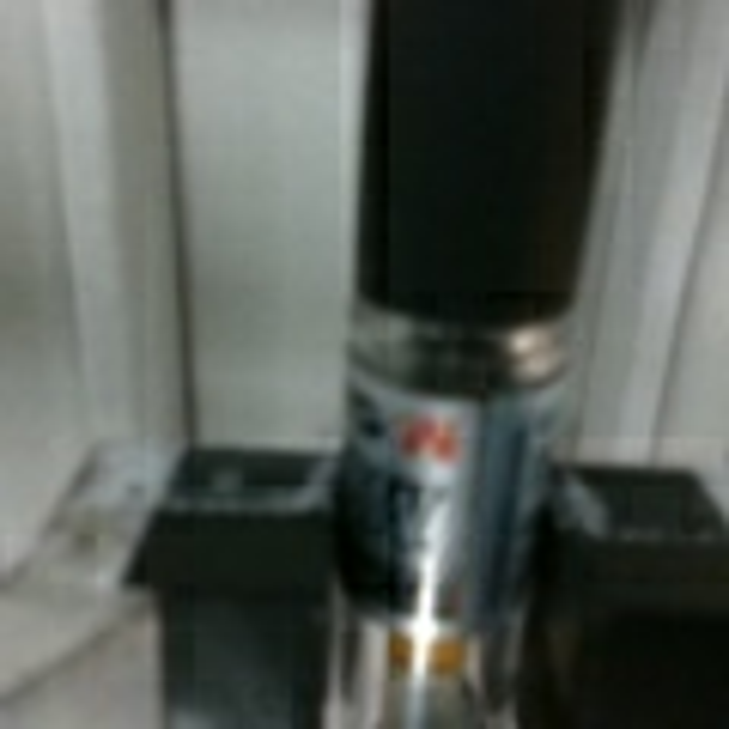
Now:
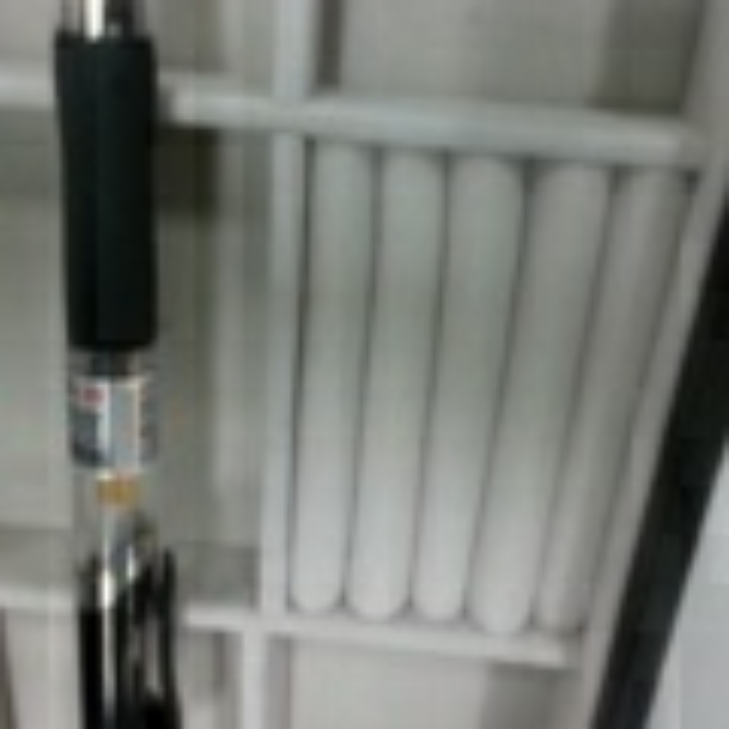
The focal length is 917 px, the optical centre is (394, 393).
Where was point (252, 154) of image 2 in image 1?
out of view
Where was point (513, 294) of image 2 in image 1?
out of view
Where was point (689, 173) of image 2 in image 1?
out of view
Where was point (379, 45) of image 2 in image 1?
out of view
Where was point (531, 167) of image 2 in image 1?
out of view
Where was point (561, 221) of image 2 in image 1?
out of view
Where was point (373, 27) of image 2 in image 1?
out of view
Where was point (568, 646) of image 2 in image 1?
out of view
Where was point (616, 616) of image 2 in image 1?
out of view
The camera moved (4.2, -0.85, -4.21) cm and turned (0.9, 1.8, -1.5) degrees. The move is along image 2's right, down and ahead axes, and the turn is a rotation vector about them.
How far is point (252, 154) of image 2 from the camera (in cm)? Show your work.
Match in image 1: out of view, so can't triangulate
Depth ≈ 13.8 cm
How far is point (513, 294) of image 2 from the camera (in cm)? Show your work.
Match in image 1: out of view, so can't triangulate
Depth ≈ 13.0 cm
